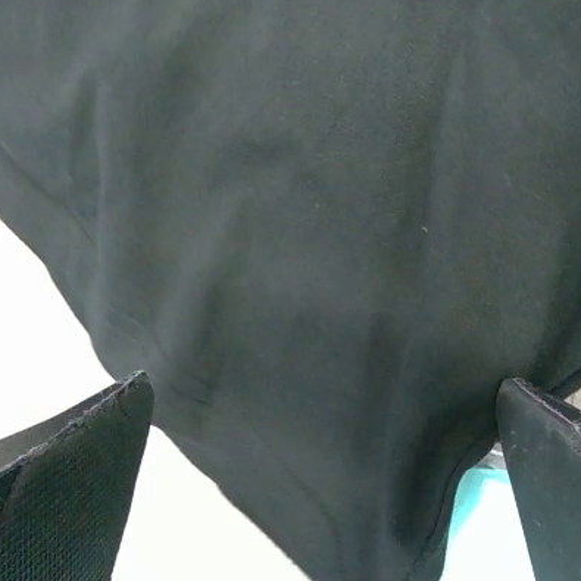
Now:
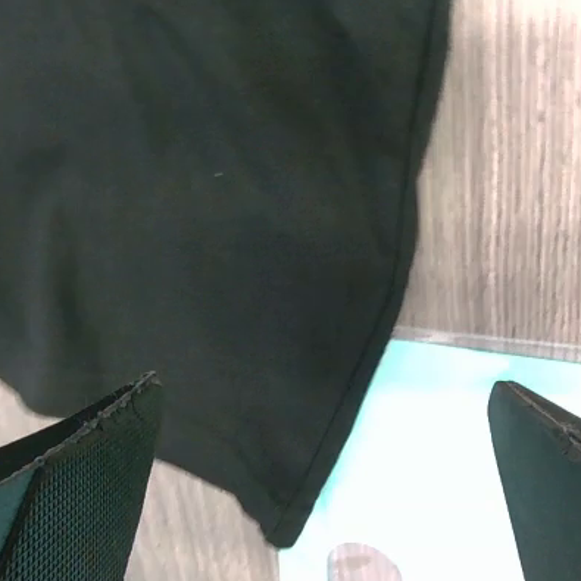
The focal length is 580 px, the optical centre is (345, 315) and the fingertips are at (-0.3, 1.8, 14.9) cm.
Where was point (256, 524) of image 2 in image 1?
out of view
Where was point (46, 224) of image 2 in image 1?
[227, 216]
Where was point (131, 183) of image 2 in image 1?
[343, 211]
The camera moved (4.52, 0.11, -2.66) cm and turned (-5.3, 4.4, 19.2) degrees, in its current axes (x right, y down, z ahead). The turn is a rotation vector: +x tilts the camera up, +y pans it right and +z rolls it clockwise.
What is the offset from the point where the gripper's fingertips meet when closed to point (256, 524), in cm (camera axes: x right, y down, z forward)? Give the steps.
In image 1: out of view, so can't triangulate
Depth by eye ≈ 23.0 cm
Right of the camera = (x − centre x) × depth / focal length = (256 − 345) × 23.0 / 580 = -3.5 cm
Down from the camera = (y − centre y) × depth / focal length = (524 − 315) × 23.0 / 580 = 8.3 cm
From the fingertips = (right, down, depth) − fingertips = (-3.5, 8.3, 23.0) − (-0.3, 1.8, 14.9) = (-3.2, 6.5, 8.1) cm
Between the fingers? no
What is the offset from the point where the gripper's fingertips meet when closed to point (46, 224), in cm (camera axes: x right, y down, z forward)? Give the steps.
In image 1: (227, 216)
Lens distortion: small
With the camera's turn undone = (227, 216) rotated by (5.3, -4.4, -19.2) degrees = (142, 212)
Disparity in x = 142 − 46 = 96 px
Pixels from centre = 142 − 345 = -203 px
Depth = (focal length × move right − pixels from centre × move ahead) / disparity = (580 × 4.52 − (-203) × (-2.66)) / 96 = (2621.6 − 539.98) / 96 = 2081.62 / 96 = 21.7 cm
Right of the camera = (x − centre x) × depth / focal length = (46 − 345) × 21.7 / 580 = -11.2 cm
Down from the camera = (y − centre y) × depth / focal length = (224 − 315) × 21.7 / 580 = -3.4 cm
From the fingertips = (right, down, depth) − fingertips = (-11.2, -3.4, 21.7) − (-0.3, 1.8, 14.9) = (-10.9, -5.2, 6.8) cm
Between the fingers? no
